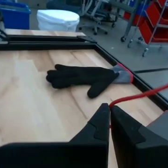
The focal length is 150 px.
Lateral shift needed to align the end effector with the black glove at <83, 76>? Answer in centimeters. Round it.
left by 4 centimeters
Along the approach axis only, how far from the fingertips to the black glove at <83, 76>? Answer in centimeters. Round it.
25 centimeters
